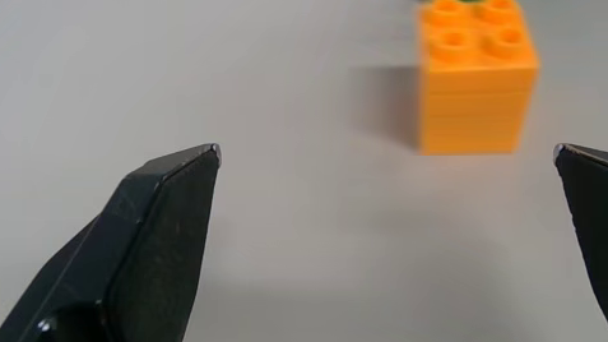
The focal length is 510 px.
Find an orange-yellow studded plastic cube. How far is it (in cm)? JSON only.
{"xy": [479, 58], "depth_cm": 13.8}
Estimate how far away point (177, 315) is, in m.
0.078
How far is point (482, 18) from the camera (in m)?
0.147
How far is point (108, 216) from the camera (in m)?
0.069
